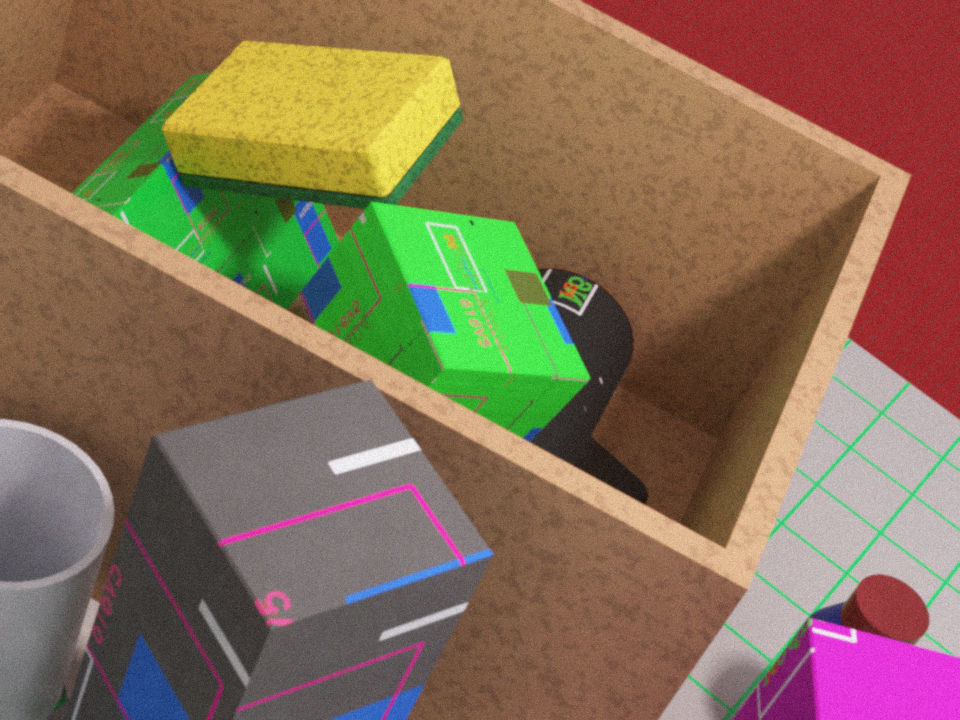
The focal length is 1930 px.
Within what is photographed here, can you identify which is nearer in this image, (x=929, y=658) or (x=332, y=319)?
(x=929, y=658)

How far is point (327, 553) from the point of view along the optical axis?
0.525 meters

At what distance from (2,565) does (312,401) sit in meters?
0.198

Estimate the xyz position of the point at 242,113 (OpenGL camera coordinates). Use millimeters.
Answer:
(-92, 95, -747)

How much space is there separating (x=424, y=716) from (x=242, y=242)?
0.223 metres

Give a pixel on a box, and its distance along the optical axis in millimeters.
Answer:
[451, 312], 698 millimeters

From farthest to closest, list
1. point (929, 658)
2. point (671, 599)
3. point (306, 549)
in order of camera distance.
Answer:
point (671, 599) > point (929, 658) > point (306, 549)

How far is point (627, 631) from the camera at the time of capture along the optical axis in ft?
2.075

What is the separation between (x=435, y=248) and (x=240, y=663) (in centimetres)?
23.7

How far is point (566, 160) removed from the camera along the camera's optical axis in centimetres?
83.9

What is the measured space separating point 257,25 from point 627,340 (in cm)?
21.6

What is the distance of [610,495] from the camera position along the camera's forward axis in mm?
611

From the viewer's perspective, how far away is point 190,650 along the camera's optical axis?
0.543m

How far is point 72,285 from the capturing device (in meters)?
0.634

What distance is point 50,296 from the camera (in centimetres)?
64.1

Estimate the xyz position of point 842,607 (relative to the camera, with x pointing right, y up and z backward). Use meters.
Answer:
(0.137, -0.093, -0.728)

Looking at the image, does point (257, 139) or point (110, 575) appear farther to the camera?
point (257, 139)

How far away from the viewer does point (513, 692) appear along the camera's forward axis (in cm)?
67.1
